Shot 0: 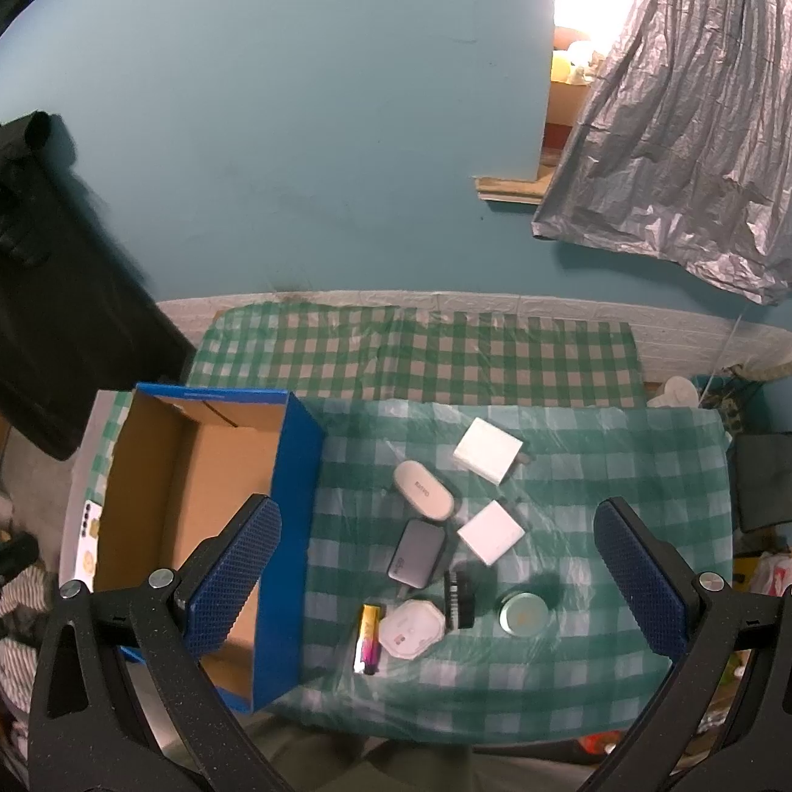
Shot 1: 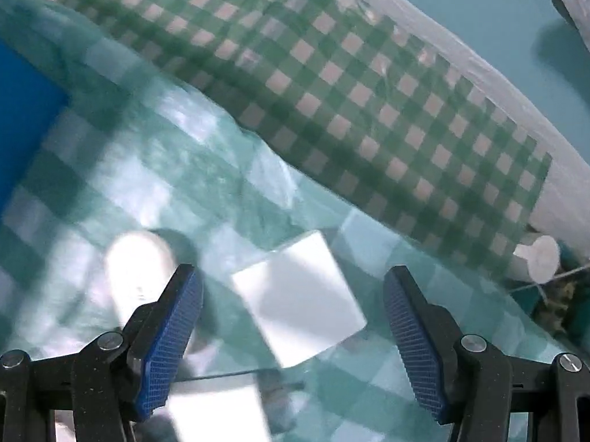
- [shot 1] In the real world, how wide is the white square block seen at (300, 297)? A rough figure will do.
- 2 inches
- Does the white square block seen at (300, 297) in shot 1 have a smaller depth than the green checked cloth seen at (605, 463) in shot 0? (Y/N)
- Y
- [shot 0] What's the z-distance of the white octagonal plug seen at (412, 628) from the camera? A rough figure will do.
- 12 inches
